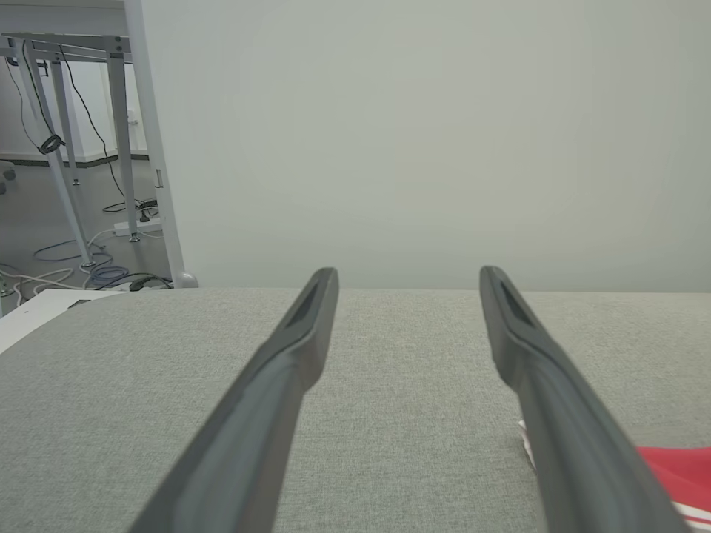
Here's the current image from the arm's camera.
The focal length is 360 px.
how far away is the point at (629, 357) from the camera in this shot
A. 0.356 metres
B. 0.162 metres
A.
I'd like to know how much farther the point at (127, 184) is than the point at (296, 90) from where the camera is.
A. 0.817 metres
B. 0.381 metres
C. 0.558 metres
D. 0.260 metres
A.
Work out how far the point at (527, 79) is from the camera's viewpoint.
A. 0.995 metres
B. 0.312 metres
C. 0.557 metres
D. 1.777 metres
C.
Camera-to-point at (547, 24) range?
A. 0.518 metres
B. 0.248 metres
A.
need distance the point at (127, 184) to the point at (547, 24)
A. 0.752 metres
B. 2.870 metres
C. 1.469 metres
C.
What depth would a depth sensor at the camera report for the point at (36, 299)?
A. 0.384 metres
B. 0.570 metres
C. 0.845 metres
C.
